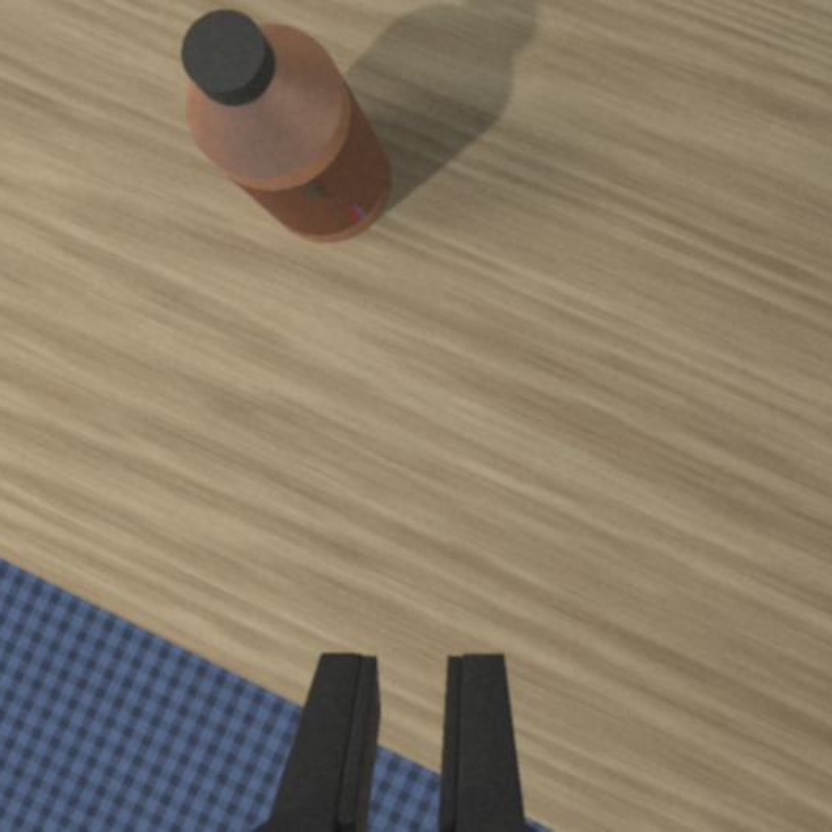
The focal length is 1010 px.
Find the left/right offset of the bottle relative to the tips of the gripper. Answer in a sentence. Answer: My estimate is 6.9 cm to the left.
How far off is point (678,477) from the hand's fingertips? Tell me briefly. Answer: 35.5 cm in a straight line.
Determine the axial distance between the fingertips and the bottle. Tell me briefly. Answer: About 28.4 cm.
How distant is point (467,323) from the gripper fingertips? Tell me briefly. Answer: roughly 36.5 cm
